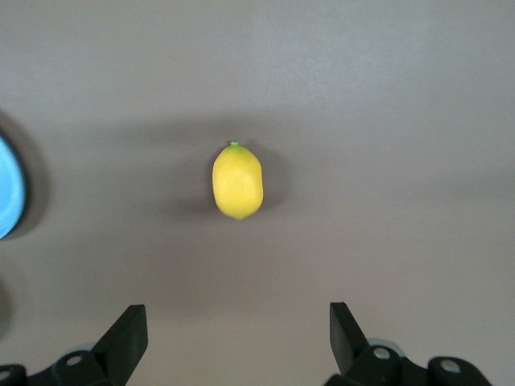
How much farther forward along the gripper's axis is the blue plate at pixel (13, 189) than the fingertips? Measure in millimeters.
248 mm in the pointing direction.
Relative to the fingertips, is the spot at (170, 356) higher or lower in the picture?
The spot at (170, 356) is lower in the picture.
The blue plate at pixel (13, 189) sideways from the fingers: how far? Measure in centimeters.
Just about 30.8 cm left.
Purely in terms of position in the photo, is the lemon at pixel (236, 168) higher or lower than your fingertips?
The lemon at pixel (236, 168) is higher in the photo.
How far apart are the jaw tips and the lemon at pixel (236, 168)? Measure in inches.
Roughly 8.1 in.
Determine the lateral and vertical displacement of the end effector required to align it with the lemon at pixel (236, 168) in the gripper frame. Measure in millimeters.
You'd move 12 mm left and 67 mm up.
